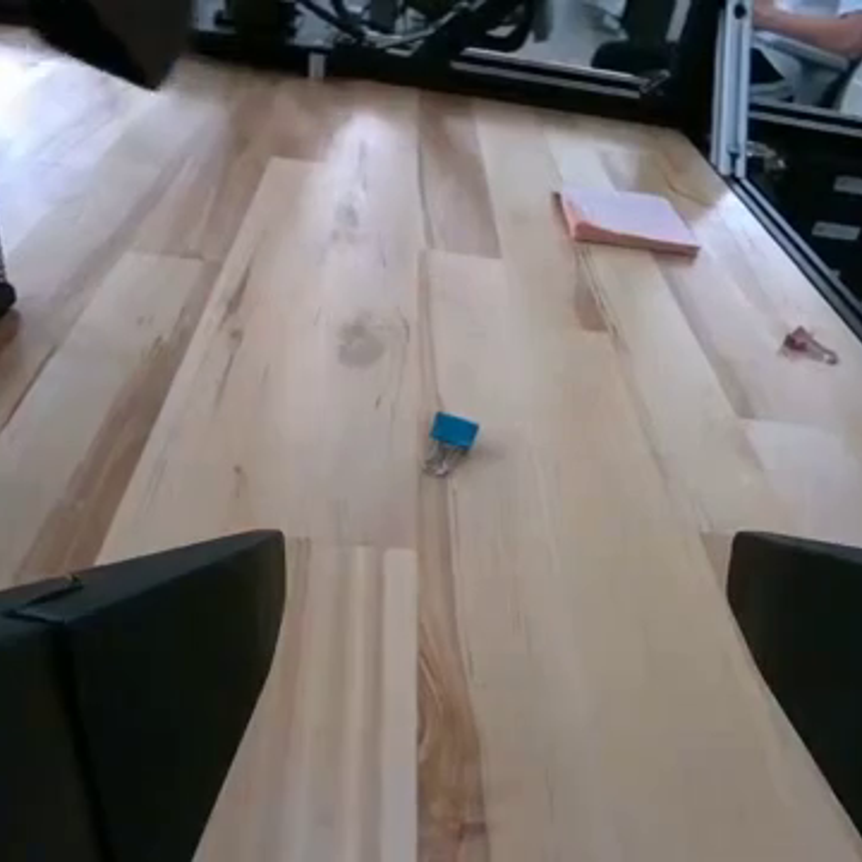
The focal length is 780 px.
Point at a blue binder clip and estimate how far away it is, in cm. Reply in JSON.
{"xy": [456, 432], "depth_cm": 27.9}
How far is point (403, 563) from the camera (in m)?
0.235
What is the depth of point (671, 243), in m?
0.457
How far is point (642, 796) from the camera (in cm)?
18.8
